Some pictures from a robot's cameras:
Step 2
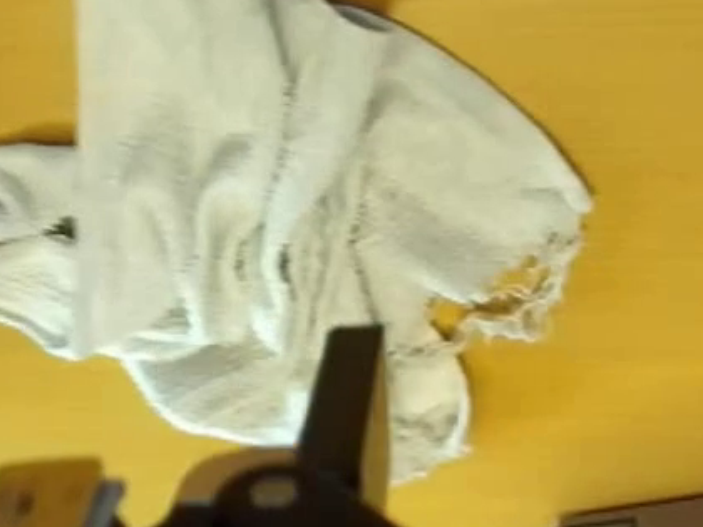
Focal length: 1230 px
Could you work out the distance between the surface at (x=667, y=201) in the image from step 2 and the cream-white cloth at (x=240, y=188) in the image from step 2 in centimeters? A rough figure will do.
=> 18
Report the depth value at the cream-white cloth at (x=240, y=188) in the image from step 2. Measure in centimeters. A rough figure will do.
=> 49
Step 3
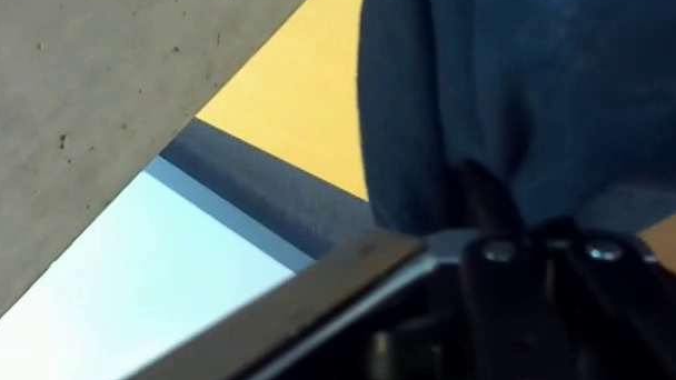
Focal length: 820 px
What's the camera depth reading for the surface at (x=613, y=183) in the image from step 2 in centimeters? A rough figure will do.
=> 50
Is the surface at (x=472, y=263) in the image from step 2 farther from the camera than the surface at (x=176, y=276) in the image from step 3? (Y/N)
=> N
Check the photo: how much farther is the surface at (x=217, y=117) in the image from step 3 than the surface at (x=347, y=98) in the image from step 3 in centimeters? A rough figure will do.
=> 22
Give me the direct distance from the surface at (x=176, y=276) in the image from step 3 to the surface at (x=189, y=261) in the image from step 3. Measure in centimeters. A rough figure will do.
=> 7
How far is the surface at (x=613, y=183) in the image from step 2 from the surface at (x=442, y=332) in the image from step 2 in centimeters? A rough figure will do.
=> 12
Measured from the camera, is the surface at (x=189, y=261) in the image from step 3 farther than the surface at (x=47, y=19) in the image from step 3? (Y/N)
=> Y
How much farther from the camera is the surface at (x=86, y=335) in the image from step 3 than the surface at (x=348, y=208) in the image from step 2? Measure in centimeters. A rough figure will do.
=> 185
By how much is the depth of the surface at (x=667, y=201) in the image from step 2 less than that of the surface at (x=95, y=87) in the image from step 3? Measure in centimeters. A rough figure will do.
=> 13
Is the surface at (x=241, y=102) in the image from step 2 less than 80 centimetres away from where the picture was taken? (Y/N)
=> Y
